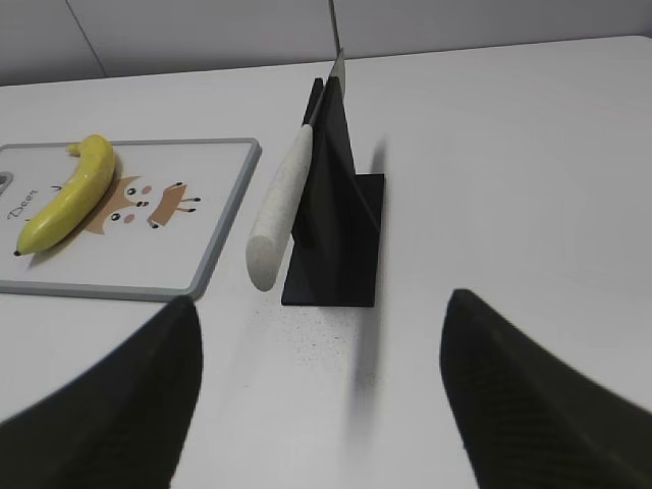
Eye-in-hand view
How far from the camera would you say the black stand at (342, 219) is? Measure in inches.
~16.9 in
What distance separates pixel (565, 347) from the camera? Measure in inches.
~14.0 in
Could you figure out which of the knife at (284, 199) and pixel (446, 187) is farther away?
Pixel (446, 187)
Is pixel (83, 82) out past 44 in from the camera? Yes or no?
No
Is pixel (98, 472) or is pixel (333, 136) the farther one from the camera?
Pixel (333, 136)
Tell me the distance between the camera and pixel (128, 352). Measure in inches.
~3.6 in
Any idea how far the knife at (284, 199) is from the black stand at (342, 219)? Measure in inches.
~5.6 in
